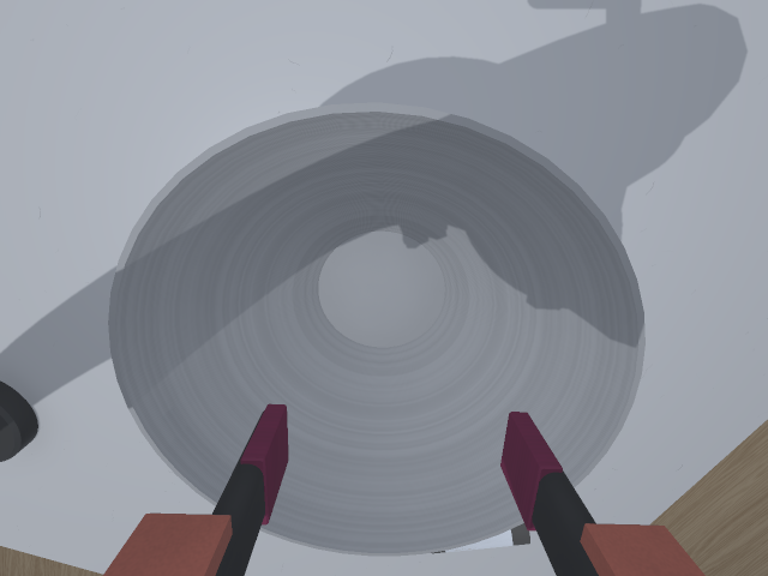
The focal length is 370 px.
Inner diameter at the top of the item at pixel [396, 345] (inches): 9.4 inches
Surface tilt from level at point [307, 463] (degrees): 60°
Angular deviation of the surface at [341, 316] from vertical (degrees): 90°
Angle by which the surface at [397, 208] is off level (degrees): 53°
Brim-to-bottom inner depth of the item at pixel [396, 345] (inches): 4.5 inches
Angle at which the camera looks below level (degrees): 67°
